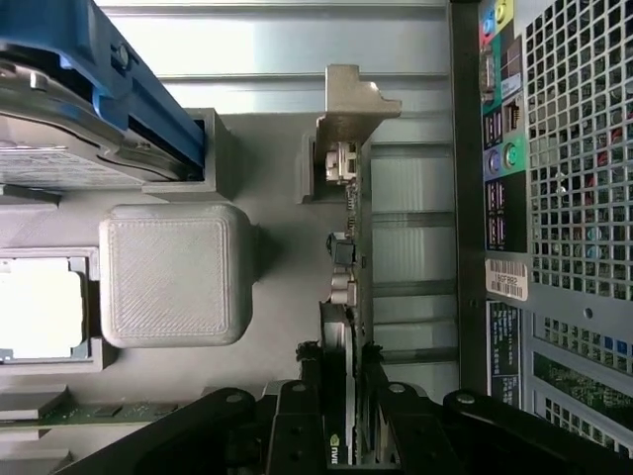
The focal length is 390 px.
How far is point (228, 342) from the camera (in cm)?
7.7
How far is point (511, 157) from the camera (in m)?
0.181
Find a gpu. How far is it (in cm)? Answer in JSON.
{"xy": [345, 268], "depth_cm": 15.5}
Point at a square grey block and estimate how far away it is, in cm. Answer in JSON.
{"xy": [173, 278], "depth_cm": 7.4}
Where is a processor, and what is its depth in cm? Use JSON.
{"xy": [35, 308], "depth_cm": 19.4}
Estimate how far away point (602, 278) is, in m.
0.131
